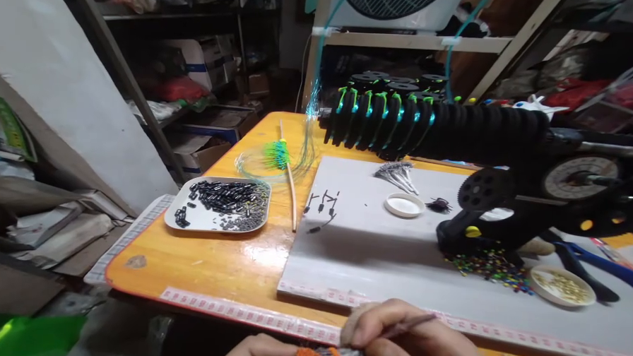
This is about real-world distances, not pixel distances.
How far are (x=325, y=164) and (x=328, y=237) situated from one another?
0.660 feet

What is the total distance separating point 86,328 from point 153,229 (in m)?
0.817

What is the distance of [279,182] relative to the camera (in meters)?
0.392

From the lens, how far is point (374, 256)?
0.871 ft

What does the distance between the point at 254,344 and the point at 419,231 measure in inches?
10.26

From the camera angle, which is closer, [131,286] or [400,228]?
[131,286]

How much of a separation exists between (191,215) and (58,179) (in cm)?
72.0

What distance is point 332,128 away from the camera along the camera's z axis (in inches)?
8.11

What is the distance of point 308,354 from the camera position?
0.402ft

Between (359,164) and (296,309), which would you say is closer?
(296,309)

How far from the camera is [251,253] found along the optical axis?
25.4cm

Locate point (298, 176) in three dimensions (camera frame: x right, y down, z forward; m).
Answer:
(-0.033, -0.004, 0.417)

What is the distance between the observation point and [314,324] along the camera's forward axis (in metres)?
0.195

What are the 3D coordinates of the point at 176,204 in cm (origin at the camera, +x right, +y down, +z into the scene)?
(-20.2, 4.8, 29.5)

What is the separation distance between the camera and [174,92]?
39.41 inches

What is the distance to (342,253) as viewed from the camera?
260 mm

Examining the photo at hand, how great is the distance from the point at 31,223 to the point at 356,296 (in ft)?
2.930

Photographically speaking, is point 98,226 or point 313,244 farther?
point 98,226

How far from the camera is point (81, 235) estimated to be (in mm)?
636

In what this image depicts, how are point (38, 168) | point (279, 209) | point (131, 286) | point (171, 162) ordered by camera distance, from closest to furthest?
point (131, 286), point (279, 209), point (38, 168), point (171, 162)

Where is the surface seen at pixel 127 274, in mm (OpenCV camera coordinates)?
(-208, 140, 204)

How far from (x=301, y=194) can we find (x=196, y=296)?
23.3cm

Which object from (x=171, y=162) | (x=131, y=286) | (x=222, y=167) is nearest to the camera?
(x=131, y=286)
